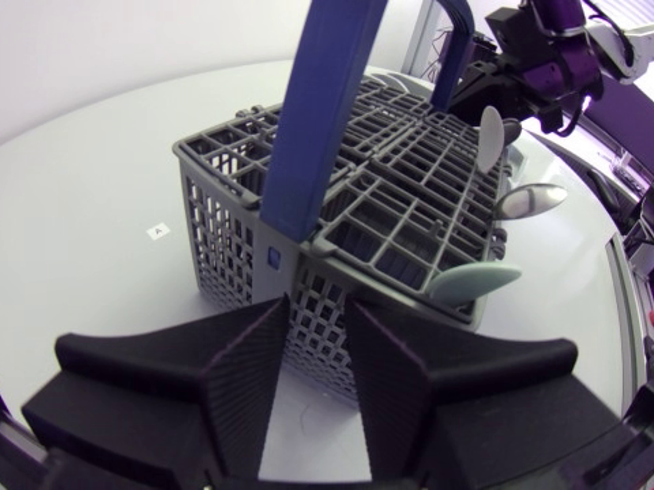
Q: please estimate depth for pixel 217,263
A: ~15.7 cm
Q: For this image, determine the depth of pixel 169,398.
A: ~3.8 cm
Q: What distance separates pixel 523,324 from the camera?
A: ~25.1 cm
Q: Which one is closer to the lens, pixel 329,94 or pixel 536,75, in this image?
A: pixel 329,94
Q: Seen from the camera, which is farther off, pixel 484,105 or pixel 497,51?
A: pixel 497,51
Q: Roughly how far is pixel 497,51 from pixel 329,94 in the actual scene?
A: ~159.6 cm
